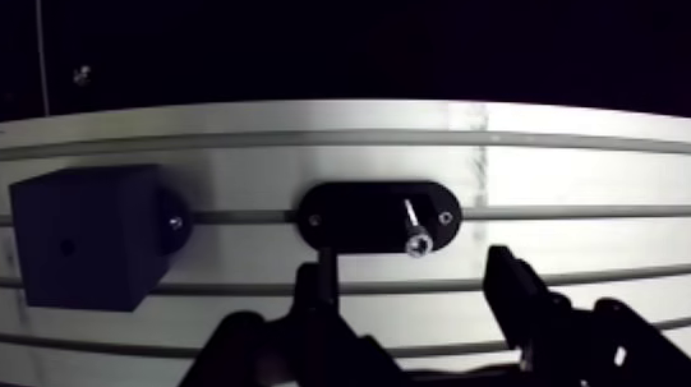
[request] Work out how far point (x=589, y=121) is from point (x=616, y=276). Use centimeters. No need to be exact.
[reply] It comes to 12 centimeters.
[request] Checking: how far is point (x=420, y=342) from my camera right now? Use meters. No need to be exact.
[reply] Looks like 0.33 meters.
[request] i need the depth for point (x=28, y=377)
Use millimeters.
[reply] Its depth is about 326 millimeters.
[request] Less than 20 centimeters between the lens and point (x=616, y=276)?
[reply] No.
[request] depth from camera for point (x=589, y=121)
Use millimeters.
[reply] Around 312 millimeters.
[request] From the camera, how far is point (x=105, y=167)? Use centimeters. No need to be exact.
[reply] About 29 centimeters.
